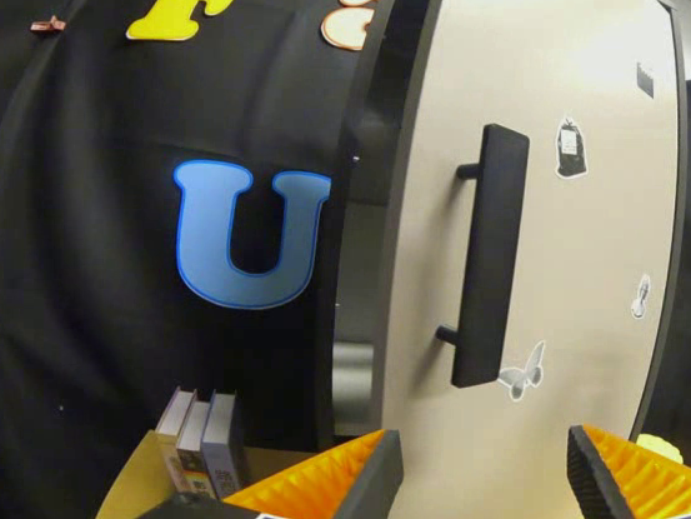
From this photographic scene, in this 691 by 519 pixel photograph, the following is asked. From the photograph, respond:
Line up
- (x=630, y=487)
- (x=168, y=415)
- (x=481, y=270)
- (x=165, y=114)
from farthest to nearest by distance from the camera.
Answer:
(x=165, y=114) > (x=168, y=415) > (x=481, y=270) > (x=630, y=487)

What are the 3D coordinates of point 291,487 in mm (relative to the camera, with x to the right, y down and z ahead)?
(-25, 84, 114)

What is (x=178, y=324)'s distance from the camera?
74.9 centimetres

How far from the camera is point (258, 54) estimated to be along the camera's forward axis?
0.734 m

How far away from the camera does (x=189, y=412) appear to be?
0.481m

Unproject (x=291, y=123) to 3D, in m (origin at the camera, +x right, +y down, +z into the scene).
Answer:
(-0.121, -0.297, 0.751)

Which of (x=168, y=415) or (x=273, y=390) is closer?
(x=168, y=415)

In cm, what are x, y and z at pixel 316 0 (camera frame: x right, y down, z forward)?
(-12.2, -64.5, 73.5)

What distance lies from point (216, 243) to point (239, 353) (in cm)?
24.1

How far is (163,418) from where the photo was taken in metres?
0.446

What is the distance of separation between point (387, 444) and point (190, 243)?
68.6 cm

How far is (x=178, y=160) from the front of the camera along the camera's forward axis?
0.728m

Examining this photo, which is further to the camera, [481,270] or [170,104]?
[170,104]

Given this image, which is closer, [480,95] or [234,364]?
[480,95]

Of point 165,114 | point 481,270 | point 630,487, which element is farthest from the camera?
point 165,114

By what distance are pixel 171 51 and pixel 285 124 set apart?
0.343 metres

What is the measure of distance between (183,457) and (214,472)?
0.148 feet

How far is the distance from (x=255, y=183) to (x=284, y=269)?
0.192 m

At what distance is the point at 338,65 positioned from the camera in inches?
29.48

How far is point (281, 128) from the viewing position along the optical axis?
0.751 m

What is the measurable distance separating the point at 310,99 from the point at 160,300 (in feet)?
1.755

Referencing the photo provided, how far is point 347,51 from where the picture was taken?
0.746 metres

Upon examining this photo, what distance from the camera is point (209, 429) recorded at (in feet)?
1.420
